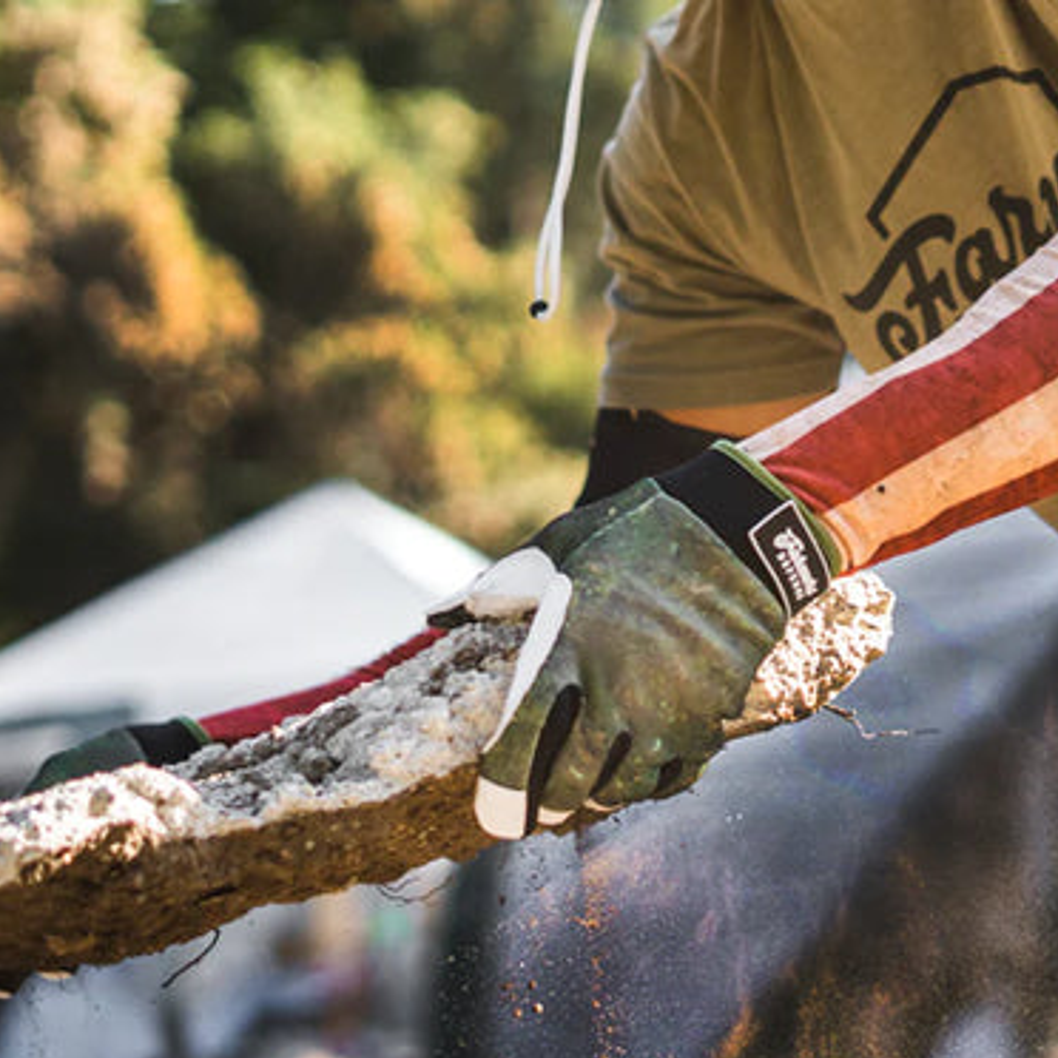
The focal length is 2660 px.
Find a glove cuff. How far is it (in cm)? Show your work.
Position in the image: (757, 521)
Opposite edges: (692, 459), (826, 587)
Apparent size = √((826 − 692)² + (587 − 459)²) = 185 px
Real size ≈ 8.3 cm
Distance from the camera = focal length × real size ÷ apparent size = 2660 × 8.3 ÷ 185 = 119.3 cm
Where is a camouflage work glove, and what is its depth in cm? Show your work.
Position in the image: (638, 635)
Opposite edges: (479, 820), (775, 479)
Apparent size = √((775 − 479)² + (820 − 479)²) = 452 px
Real size ≈ 20.1 cm
Distance from the camera = focal length × real size ÷ apparent size = 2660 × 20.1 ÷ 452 = 118.3 cm
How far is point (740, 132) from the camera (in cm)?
172.0
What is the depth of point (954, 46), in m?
1.545
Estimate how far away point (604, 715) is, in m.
1.167
